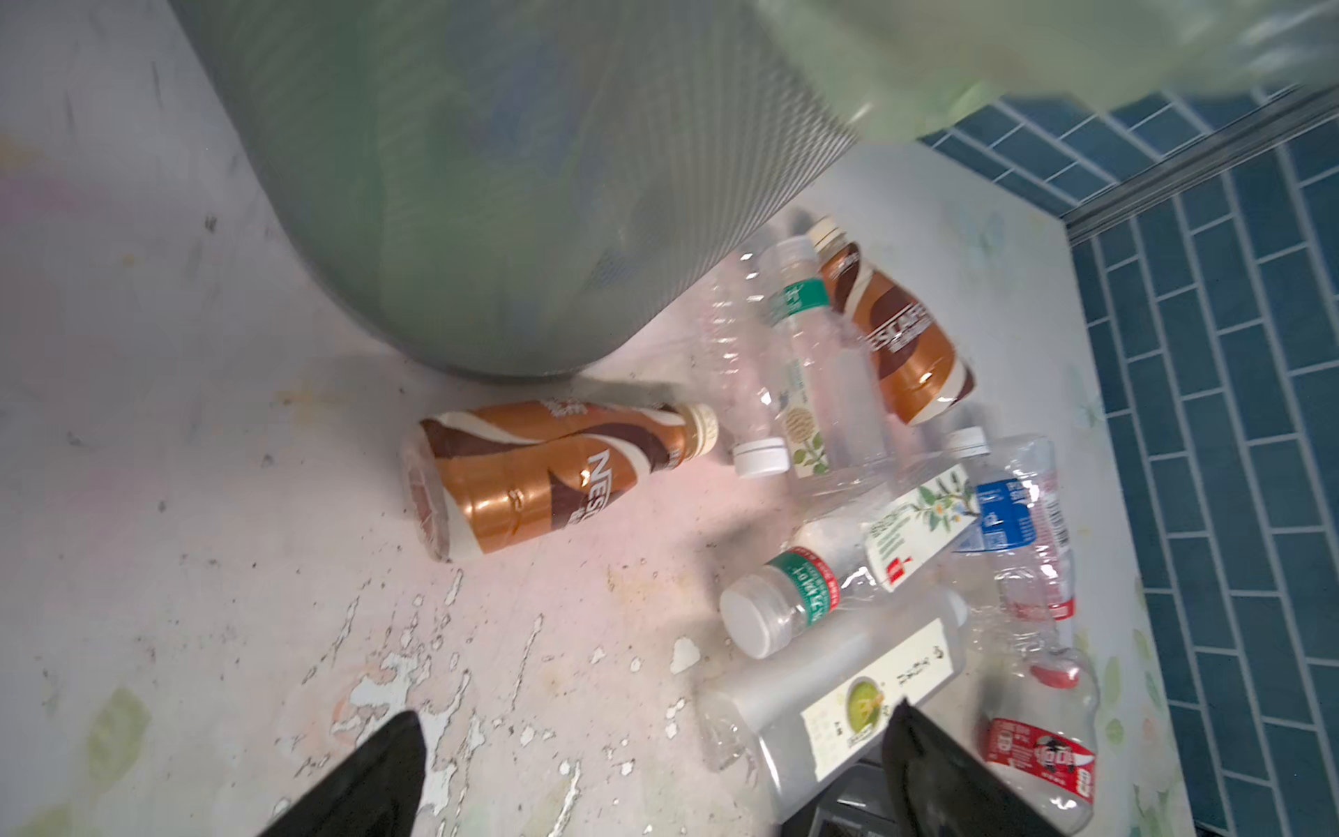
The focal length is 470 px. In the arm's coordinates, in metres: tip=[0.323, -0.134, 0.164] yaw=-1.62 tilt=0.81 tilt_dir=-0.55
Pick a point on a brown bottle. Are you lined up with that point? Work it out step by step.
Brown bottle: pixel (552, 472)
Going straight down, the gripper lands at: (498, 633)
Offset right in the picture: about 0.008 m
Offset up in the picture: about 0.066 m
Picture right, in the arm's axes = (cos(yaw), sin(yaw)) = (cos(-1.62), sin(-1.62)) = (-0.049, -0.999)
Picture up, in the arm's axes = (-sin(yaw), cos(yaw)) = (0.999, -0.049)
Move = offset right * picture right + offset up * picture up = 0.008 * (-0.049, -0.999) + 0.066 * (0.999, -0.049) = (0.066, -0.011) m
New position = tip + move = (0.323, -0.134) + (0.066, -0.011) = (0.389, -0.145) m
Distance to move = sqrt(0.066^2 + (-0.011)^2) = 0.067 m
Lined up (within 0.02 m)? 0.067 >= 0.02, so no
